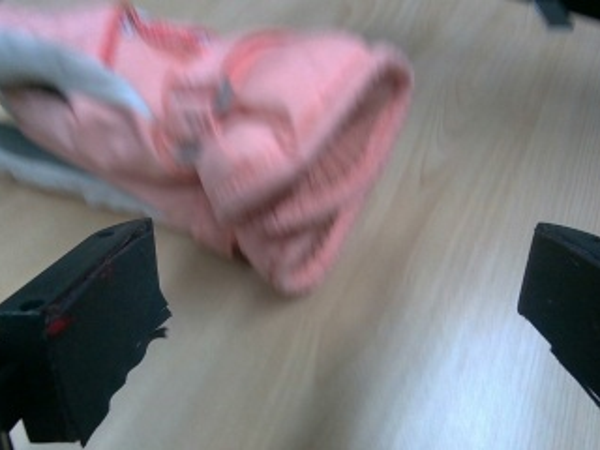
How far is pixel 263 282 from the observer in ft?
0.652

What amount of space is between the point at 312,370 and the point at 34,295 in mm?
135

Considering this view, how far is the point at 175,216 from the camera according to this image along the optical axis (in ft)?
0.628

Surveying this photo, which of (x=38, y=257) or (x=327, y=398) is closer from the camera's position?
(x=327, y=398)

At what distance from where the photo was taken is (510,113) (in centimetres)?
27.2

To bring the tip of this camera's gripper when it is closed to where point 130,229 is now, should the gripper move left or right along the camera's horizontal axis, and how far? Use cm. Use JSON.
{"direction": "left", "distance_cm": 4.4}

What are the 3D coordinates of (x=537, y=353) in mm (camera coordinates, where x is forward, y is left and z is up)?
(183, -108, -58)

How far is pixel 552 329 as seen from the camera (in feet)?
0.273

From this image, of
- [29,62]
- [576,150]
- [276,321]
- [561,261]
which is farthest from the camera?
[576,150]

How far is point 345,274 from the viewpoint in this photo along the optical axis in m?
0.202

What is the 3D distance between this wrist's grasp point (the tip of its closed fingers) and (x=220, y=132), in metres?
0.058

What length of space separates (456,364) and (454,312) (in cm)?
2.5

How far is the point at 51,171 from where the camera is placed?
0.681ft

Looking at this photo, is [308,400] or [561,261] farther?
[308,400]

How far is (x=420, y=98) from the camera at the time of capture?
0.909 feet

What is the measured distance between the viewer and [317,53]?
0.140 meters

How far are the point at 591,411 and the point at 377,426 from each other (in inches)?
3.61

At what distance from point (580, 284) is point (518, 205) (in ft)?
0.562

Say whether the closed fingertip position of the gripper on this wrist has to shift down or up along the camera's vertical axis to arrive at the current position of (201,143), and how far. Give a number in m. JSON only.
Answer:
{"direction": "up", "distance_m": 0.035}

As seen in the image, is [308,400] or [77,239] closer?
[308,400]

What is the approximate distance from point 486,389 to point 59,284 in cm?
17.3

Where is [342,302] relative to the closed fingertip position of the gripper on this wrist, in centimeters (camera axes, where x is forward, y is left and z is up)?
(8.0, -1.0, -2.9)

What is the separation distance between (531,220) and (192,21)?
28.2cm

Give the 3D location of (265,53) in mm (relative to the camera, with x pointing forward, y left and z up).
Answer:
(148, 13, 62)

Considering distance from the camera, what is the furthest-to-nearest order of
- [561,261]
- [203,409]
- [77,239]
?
[77,239]
[203,409]
[561,261]

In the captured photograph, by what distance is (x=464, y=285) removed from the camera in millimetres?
200

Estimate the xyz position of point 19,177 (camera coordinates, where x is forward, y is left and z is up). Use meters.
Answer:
(0.220, 0.152, 0.026)
